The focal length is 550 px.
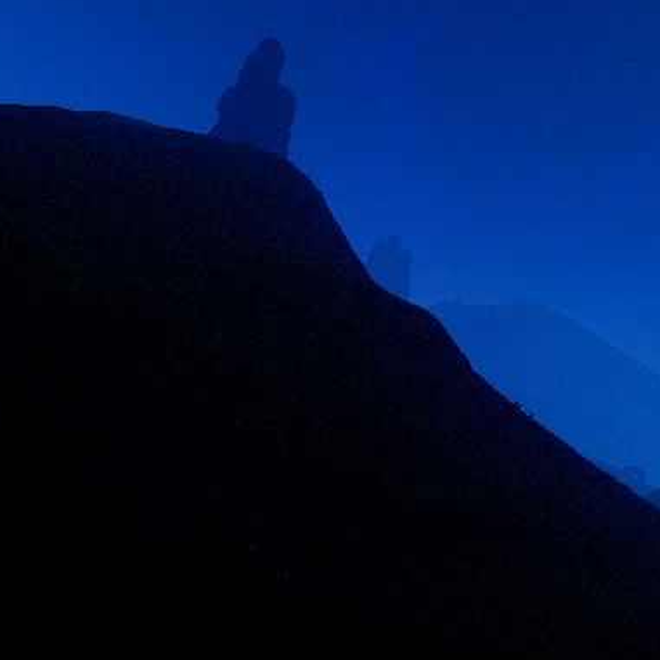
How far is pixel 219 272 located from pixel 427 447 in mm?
11530

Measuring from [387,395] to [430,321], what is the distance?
11246 millimetres

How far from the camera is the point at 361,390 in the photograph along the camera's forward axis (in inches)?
864

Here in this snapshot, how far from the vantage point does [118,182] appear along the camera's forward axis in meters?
29.7

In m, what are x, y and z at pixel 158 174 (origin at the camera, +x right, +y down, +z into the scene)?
(-10.89, -9.89, 33.36)

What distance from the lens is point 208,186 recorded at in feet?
119

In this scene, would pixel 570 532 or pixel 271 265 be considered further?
pixel 271 265

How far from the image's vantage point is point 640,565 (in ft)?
87.0

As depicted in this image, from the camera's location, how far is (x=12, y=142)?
28.9m

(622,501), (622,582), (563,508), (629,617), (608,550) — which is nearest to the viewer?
(629,617)

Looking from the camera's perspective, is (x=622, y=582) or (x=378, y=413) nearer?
(x=378, y=413)

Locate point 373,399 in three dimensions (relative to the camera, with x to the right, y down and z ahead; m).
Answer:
(1.57, 2.60, 22.35)

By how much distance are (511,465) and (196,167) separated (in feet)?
90.4

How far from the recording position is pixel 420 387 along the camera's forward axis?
1129 inches

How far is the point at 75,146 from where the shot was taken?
3154 cm

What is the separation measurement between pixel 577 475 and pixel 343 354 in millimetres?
17994

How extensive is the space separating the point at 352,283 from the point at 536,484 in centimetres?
1286

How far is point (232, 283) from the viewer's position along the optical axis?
81.0ft

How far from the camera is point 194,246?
26890mm

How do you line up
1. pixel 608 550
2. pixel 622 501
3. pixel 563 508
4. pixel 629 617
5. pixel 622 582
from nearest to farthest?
pixel 629 617, pixel 622 582, pixel 608 550, pixel 563 508, pixel 622 501

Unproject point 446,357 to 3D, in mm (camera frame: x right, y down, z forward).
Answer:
(6334, 1427, 32777)

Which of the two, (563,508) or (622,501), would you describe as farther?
(622,501)

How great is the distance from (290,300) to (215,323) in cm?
486
